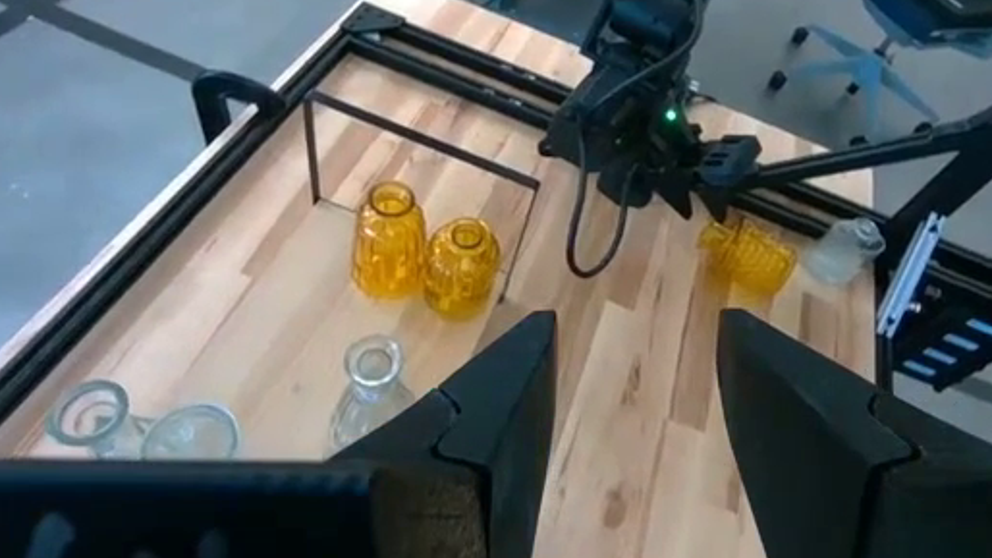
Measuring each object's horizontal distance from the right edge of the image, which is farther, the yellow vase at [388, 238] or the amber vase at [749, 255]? the yellow vase
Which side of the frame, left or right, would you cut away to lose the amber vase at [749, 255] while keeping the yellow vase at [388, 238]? right
